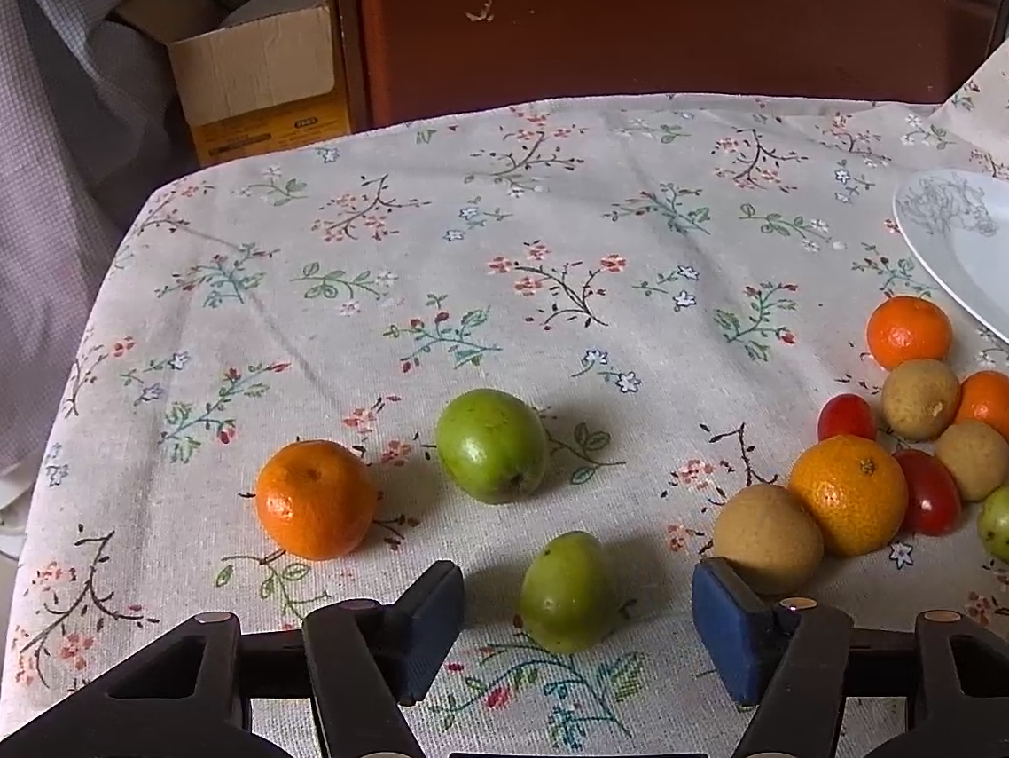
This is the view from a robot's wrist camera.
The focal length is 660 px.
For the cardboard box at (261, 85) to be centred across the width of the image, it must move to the right.
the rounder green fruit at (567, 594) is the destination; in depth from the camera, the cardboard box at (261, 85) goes closer
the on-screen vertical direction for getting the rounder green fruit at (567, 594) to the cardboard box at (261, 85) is up
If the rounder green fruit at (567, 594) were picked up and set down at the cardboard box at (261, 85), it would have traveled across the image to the left.
